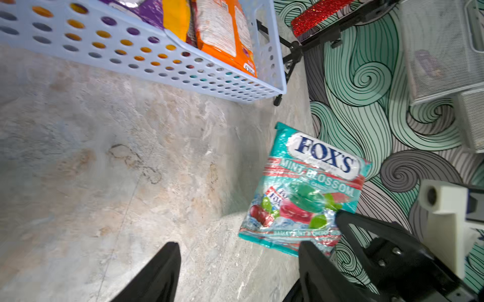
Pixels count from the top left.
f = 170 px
Hey, how wide's the teal candy bag seen at (311, 181)?
About 5.2 in.
Please tell me the depth of the teal candy bag seen at (311, 181) as seen from the camera.
About 8.8 in.
Farther one, the orange bag seen at (220, 21) or the light blue basket seen at (41, 32)?
The orange bag.
